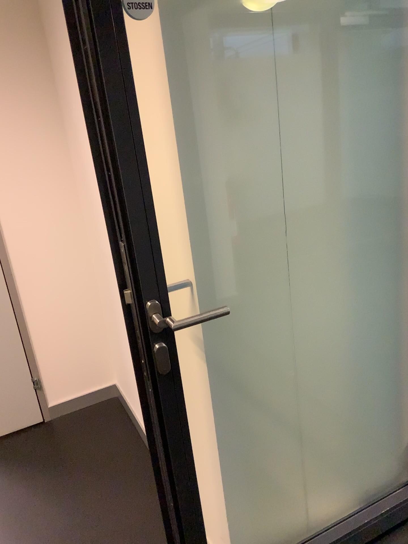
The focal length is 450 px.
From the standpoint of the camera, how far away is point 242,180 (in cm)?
112

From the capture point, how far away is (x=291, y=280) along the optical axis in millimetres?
1251

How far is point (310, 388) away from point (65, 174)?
61.5 inches

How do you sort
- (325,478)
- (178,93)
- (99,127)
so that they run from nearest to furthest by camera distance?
(99,127) → (178,93) → (325,478)

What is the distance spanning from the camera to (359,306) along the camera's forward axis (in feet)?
4.54

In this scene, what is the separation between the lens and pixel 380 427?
156 cm

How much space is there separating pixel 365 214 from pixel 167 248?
1.92 feet

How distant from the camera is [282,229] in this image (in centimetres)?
120

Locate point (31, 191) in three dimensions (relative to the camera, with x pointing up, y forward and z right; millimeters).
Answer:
(366, 2211, -837)

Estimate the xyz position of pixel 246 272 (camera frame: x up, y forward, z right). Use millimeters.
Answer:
(-16, 1179, 113)

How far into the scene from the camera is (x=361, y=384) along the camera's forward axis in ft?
4.82

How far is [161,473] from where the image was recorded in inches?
43.4

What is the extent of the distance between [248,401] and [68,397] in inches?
63.3

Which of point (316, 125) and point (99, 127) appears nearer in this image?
point (99, 127)

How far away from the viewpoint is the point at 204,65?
1007 mm

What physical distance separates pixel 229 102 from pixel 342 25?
371 mm

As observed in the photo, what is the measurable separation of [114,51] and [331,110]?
0.62 m

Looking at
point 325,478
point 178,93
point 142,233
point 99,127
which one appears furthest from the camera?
point 325,478

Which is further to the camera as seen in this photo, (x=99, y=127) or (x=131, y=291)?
(x=131, y=291)

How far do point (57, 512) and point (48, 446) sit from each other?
1.53 ft

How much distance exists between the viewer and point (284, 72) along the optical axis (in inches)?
43.3

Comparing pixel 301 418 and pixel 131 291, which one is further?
pixel 301 418

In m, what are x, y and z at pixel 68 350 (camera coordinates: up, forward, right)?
(-0.47, 2.49, -0.74)
